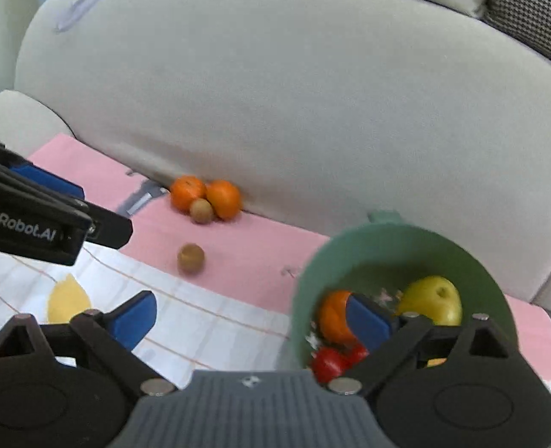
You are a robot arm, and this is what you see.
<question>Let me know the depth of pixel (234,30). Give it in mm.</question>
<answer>~300 millimetres</answer>
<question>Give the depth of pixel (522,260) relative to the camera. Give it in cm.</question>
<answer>~30.0 centimetres</answer>
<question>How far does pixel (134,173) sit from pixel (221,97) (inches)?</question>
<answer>~6.1 inches</answer>
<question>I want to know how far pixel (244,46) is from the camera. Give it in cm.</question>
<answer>~30.3 centimetres</answer>
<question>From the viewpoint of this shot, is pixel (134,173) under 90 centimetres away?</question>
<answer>yes</answer>
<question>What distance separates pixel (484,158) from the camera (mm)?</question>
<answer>~276 millimetres</answer>
